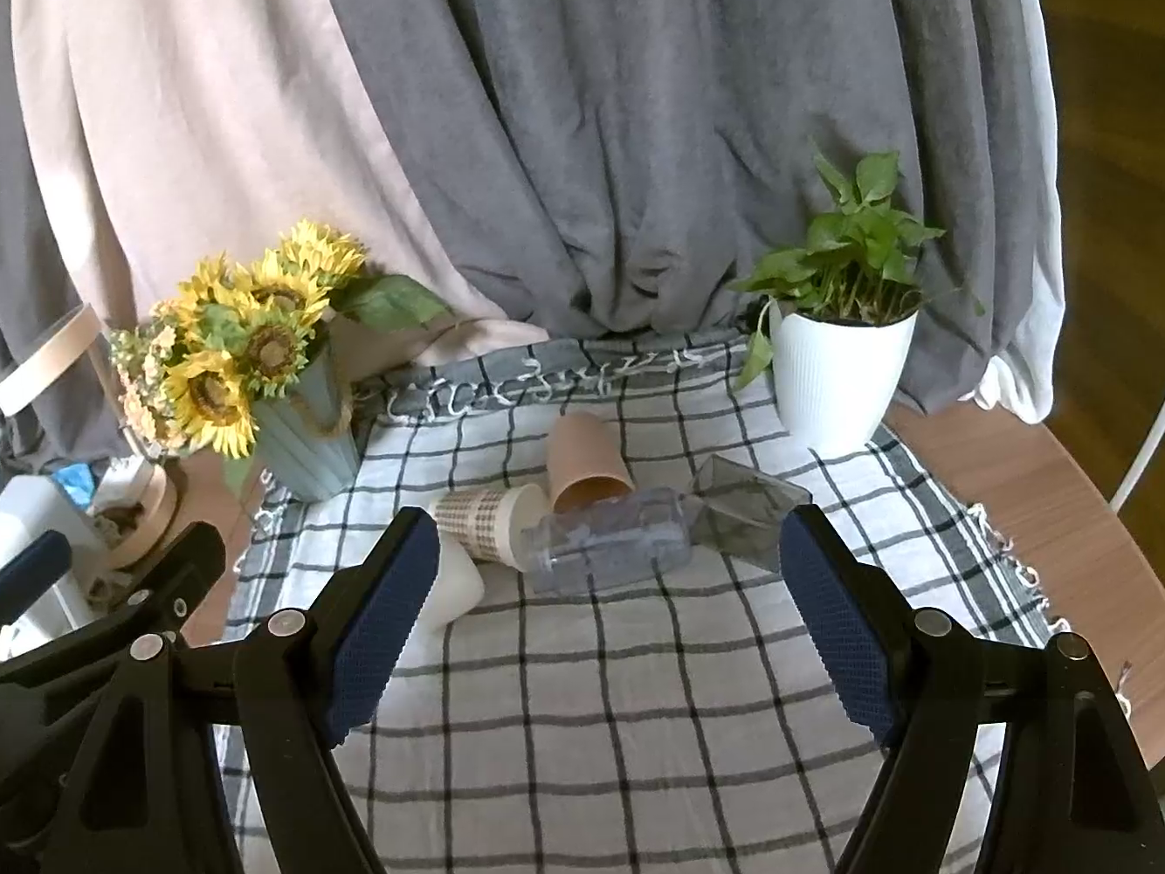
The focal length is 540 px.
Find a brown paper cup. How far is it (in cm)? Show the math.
Pixel: (588, 470)
Endpoints: (548, 469), (617, 447)
Span in the image = √((617 − 548)² + (469 − 447)²) = 72 px
Real span ≈ 6.1 cm
Distance = focal length × real span / span in the image = 540 × 6.1 / 72 = 45.8 cm
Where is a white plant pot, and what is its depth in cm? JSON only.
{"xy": [835, 375], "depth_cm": 42.9}
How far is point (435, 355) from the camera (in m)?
0.640
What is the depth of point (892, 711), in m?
0.058
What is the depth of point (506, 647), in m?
0.368
